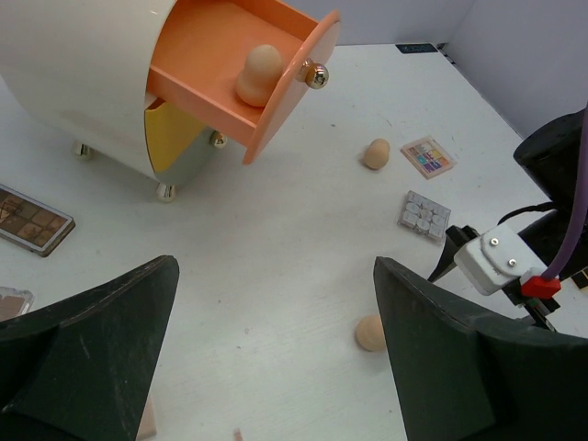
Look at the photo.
1. How far is the grey palette at (424,214) from where the fingertips are? Answer in a sentence.
The straight-line distance between the gripper tips and the grey palette at (424,214) is 43.4 centimeters.
2. Side offset from my fingertips to the brown palette at (32,220)? Answer in a sentence.
Centering the tool tip on the brown palette at (32,220) calls for a sideways translation of 28.3 centimeters to the left.
3. How far forward, along the gripper's axis, is the brown palette at (32,220) from the tips of the jaws? Answer in a sentence.
The forward distance from the fingertips along the tool axis to the brown palette at (32,220) is 17.4 centimeters.
